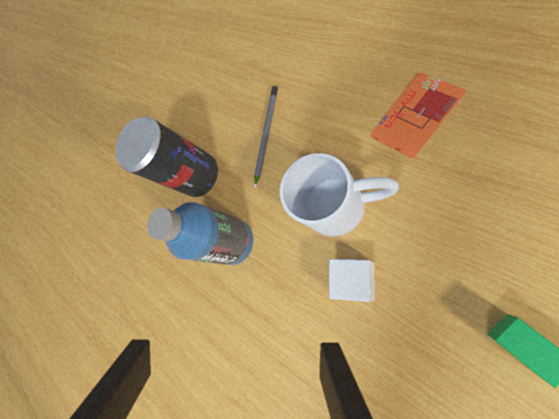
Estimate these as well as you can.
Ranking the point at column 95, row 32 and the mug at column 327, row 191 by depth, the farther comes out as the point at column 95, row 32.
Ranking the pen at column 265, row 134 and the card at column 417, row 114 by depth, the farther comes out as the pen.
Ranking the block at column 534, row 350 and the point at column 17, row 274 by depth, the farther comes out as the point at column 17, row 274.
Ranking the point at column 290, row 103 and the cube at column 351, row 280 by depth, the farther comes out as the point at column 290, row 103.
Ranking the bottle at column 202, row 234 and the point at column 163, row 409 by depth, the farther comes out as the point at column 163, row 409.
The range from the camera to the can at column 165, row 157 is 344 millimeters.
